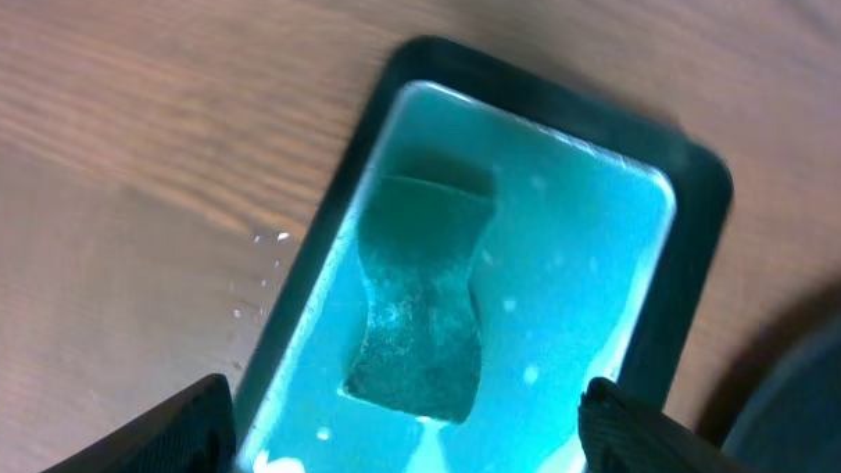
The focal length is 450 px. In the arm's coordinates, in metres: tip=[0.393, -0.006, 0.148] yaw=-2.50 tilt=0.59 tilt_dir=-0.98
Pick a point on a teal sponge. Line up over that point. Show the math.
Teal sponge: pixel (421, 316)
Going straight down, the gripper lands at: (396, 343)
Error right in the picture ≈ 0.012 m
Error up in the picture ≈ 0.013 m
Picture right, in the arm's axes = (cos(yaw), sin(yaw)) = (cos(-2.50), sin(-2.50)) = (-0.801, -0.598)
Picture up, in the arm's axes = (-sin(yaw), cos(yaw)) = (0.598, -0.801)
Move = error right · picture right + error up · picture up = 0.012 · (-0.801, -0.598) + 0.013 · (0.598, -0.801) = (-0.002, -0.018) m
New position = tip + move = (0.393, -0.006) + (-0.002, -0.018) = (0.391, -0.024) m
Distance to move = √((-0.002)² + (-0.018)²) = 0.018 m
Lined up to begin with (within 0.02 m)? 0.018 < 0.02, so yes
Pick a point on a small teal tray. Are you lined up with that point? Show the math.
Small teal tray: pixel (626, 211)
Going straight down, the gripper lands at: (396, 343)
Error right in the picture ≈ 0.130 m
Error up in the picture ≈ 0.072 m
Picture right, in the arm's axes = (cos(yaw), sin(yaw)) = (cos(-2.50), sin(-2.50)) = (-0.801, -0.598)
Picture up, in the arm's axes = (-sin(yaw), cos(yaw)) = (0.598, -0.801)
Move = error right · picture right + error up · picture up = 0.130 · (-0.801, -0.598) + 0.072 · (0.598, -0.801) = (-0.061, -0.135) m
New position = tip + move = (0.393, -0.006) + (-0.061, -0.135) = (0.332, -0.141) m
Distance to move = √((-0.061)² + (-0.135)²) = 0.148 m
Lined up (within 0.02 m)? 0.148 ≥ 0.02, so no
